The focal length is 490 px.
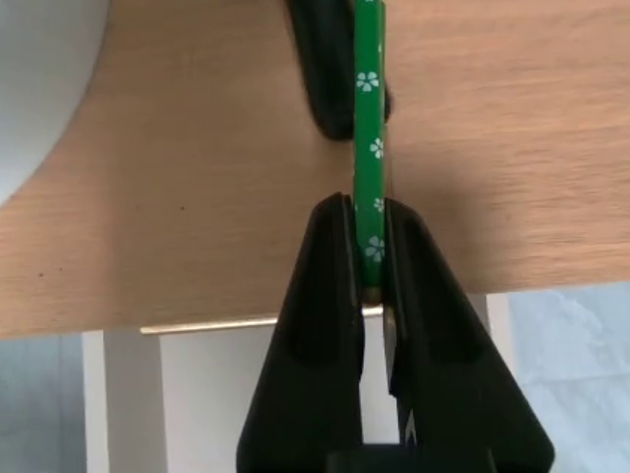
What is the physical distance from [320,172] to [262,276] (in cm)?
3.8

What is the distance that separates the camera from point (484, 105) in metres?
0.16

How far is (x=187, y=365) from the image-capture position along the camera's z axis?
1.823 feet

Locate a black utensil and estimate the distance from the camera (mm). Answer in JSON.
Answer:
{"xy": [328, 48], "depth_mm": 155}

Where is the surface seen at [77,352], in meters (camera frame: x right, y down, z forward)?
(-0.431, 0.210, 0.900)

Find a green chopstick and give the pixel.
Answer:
(371,93)

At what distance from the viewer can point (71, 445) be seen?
2.905ft

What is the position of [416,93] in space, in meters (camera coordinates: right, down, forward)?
(0.034, -0.048, 0.161)

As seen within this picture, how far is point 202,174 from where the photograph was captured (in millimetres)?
156

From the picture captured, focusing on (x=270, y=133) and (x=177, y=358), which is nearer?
(x=270, y=133)

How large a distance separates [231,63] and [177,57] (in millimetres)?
18

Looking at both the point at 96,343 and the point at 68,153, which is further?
the point at 96,343

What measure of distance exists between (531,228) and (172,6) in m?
0.14

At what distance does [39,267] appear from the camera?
0.497 feet

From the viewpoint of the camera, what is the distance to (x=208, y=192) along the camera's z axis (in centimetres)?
15.5

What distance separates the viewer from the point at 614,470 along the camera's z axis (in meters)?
0.88

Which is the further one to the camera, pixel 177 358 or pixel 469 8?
pixel 177 358

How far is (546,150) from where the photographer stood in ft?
0.53
